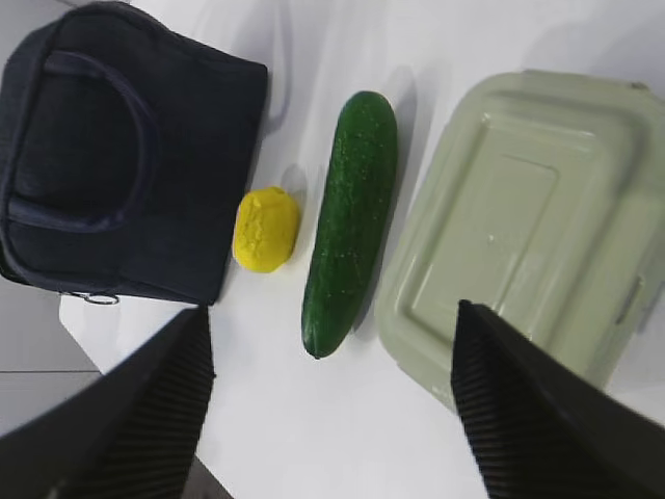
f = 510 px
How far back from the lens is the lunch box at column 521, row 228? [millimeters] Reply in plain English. The estimated depth of the lunch box at column 521, row 228 from the camera is 201 millimeters.
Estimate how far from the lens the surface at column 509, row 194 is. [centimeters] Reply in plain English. Looking through the camera, the surface at column 509, row 194 is about 20.7 centimeters away.
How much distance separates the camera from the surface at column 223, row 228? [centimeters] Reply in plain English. The range from the camera to the surface at column 223, row 228 is 45.8 centimeters.
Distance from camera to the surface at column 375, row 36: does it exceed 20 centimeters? Yep
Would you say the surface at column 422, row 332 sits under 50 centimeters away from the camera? Yep
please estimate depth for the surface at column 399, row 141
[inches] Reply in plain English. Along the camera's viewing axis, the surface at column 399, row 141 is 13.5 inches out.
